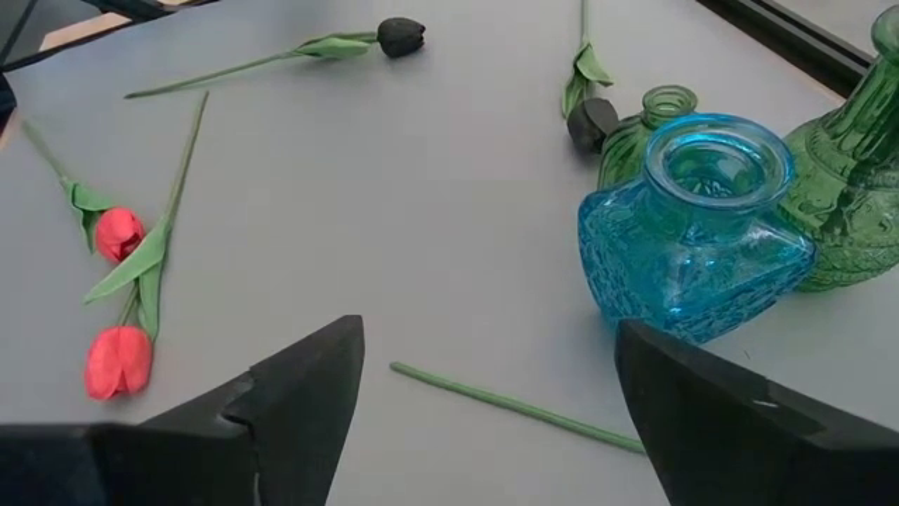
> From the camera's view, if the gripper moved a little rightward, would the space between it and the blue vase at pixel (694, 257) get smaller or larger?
smaller
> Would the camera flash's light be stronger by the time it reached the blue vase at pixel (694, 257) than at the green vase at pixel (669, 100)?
yes
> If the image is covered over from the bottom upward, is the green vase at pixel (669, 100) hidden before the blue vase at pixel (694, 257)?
no
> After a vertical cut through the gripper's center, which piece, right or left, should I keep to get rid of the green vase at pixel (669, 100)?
left
